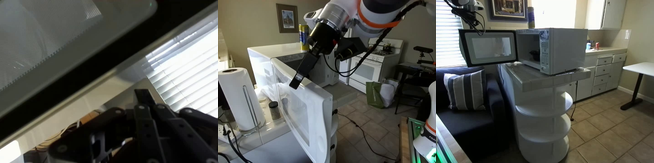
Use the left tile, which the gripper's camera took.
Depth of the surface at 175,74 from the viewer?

Close to 1005 millimeters.

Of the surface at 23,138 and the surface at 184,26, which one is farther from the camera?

The surface at 23,138 is further.

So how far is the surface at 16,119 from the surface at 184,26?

It's about 155 millimeters.

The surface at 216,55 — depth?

That's 940 millimeters.

